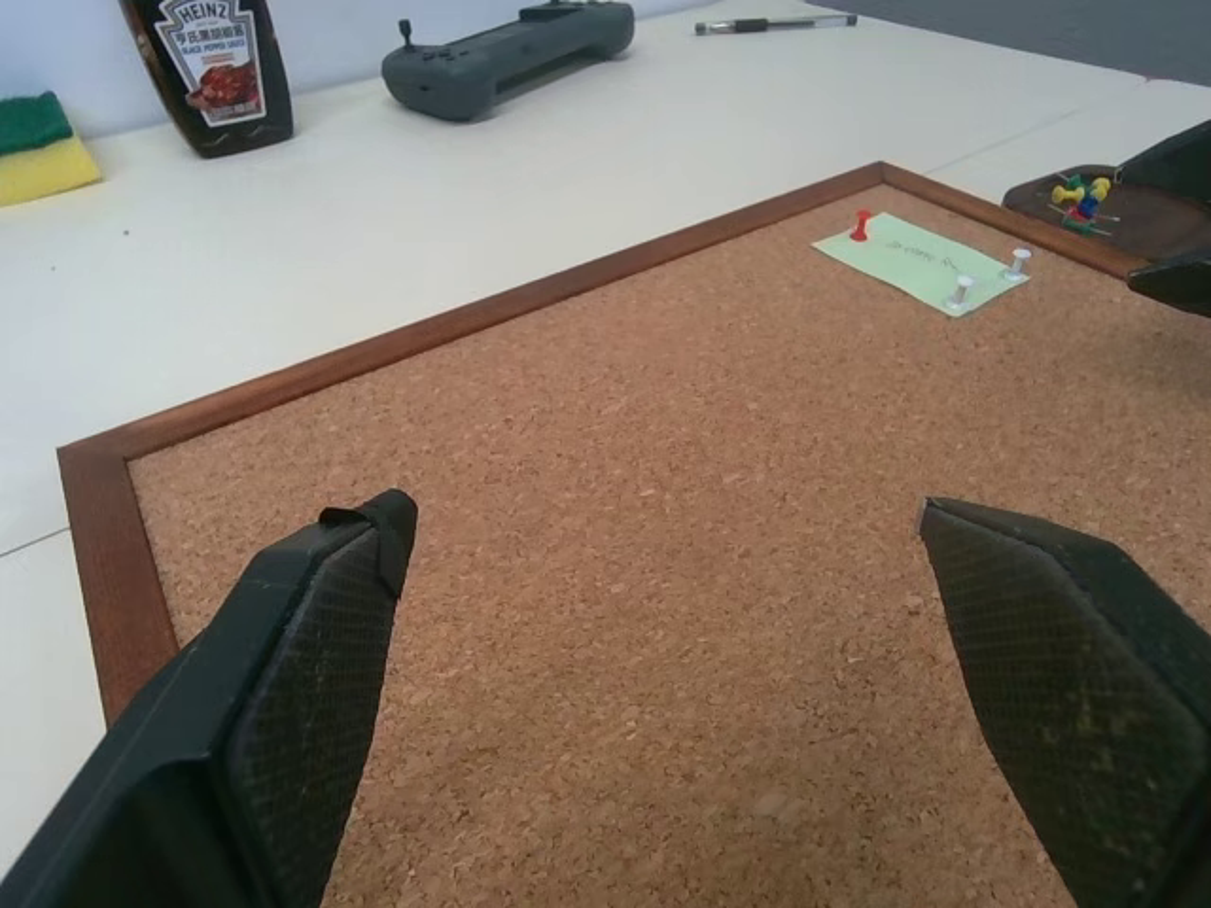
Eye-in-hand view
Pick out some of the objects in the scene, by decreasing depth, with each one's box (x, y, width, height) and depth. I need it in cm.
1. gray handheld controller: [382, 0, 252, 121]; 48.6 cm
2. sauce bottle: [121, 0, 172, 157]; 47.7 cm
3. yellow green sponge: [0, 93, 100, 113]; 47.6 cm
4. green paper note: [814, 214, 213, 102]; 31.6 cm
5. cork board: [129, 185, 1082, 721]; 17.9 cm

